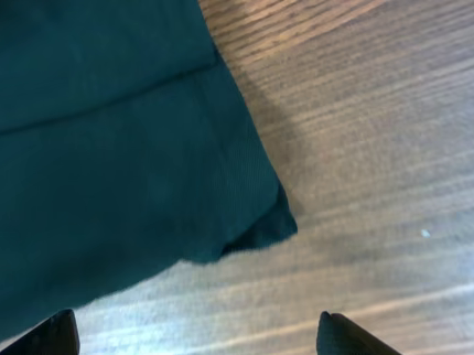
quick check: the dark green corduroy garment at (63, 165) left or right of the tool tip Left.
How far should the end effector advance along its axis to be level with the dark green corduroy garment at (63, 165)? Approx. 9.9 centimeters.
